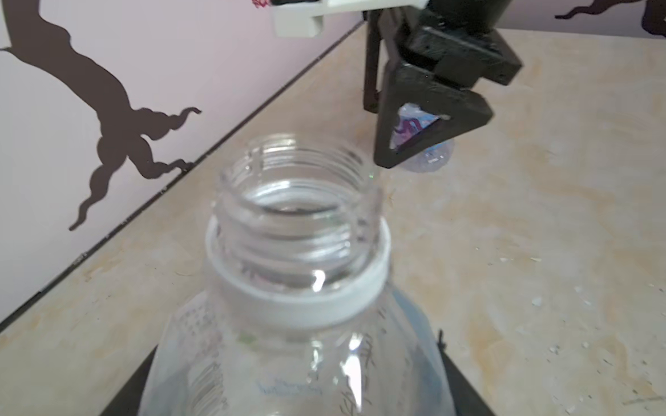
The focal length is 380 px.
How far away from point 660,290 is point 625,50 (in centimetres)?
37.8

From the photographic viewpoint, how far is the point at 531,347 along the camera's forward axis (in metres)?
0.342

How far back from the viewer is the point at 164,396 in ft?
0.229

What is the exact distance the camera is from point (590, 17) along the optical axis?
0.667 meters

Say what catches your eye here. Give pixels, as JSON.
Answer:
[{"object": "clear bottle", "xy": [295, 353]}]

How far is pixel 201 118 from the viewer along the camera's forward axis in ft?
2.036

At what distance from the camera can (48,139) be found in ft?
1.487

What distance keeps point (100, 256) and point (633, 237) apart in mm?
592

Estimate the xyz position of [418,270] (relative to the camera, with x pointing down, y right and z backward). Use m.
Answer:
(0.054, 0.081, -0.404)

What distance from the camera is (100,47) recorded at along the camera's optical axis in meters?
0.465

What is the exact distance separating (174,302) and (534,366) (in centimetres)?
34.1

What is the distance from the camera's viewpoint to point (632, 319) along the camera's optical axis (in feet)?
1.129

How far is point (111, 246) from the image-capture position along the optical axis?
0.503 m

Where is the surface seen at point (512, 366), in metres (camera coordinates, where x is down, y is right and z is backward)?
(0.111, 0.136, -0.337)

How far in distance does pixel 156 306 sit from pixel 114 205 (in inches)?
8.05

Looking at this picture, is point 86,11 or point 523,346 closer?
point 523,346

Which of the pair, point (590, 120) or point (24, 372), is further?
point (590, 120)

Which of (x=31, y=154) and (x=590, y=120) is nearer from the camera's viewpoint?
(x=31, y=154)
